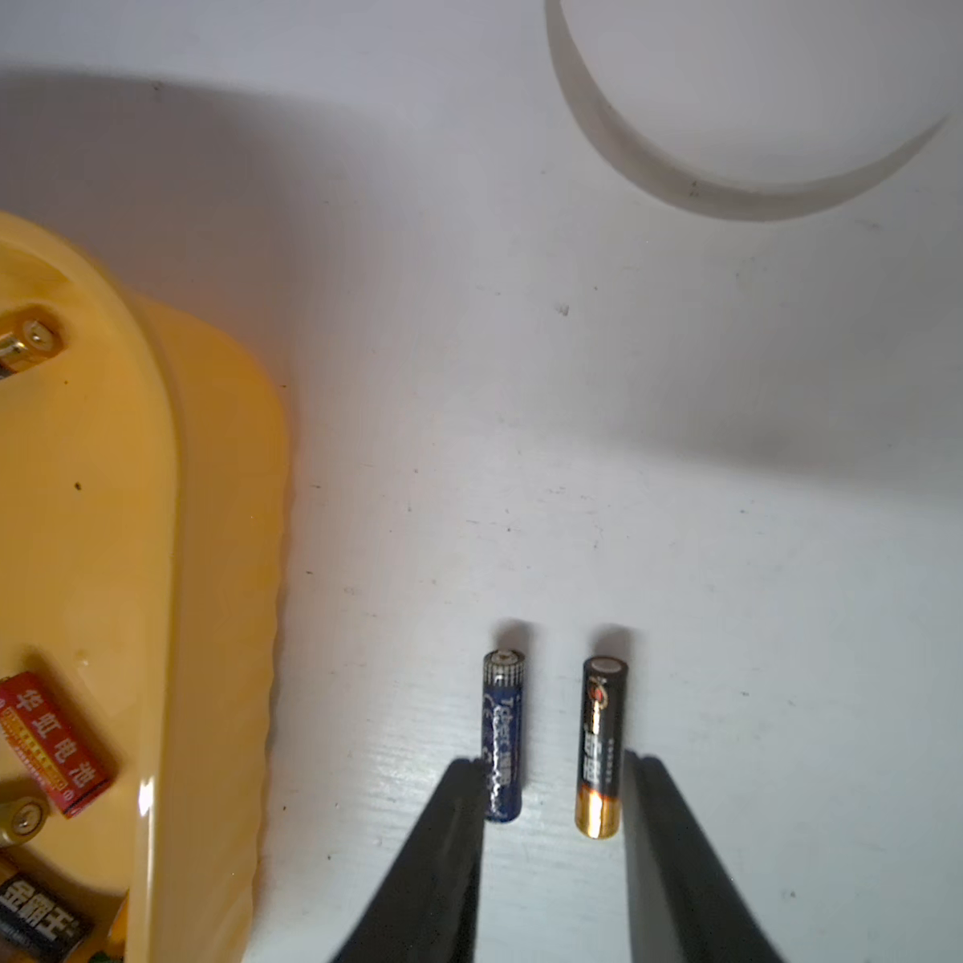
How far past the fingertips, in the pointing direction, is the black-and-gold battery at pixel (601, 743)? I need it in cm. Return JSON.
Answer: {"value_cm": 4.9}
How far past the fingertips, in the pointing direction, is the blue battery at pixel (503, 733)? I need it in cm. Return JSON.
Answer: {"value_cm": 5.2}
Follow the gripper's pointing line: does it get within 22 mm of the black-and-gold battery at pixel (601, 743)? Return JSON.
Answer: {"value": false}
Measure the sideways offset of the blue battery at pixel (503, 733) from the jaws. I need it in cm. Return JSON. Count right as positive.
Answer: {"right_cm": -1.4}
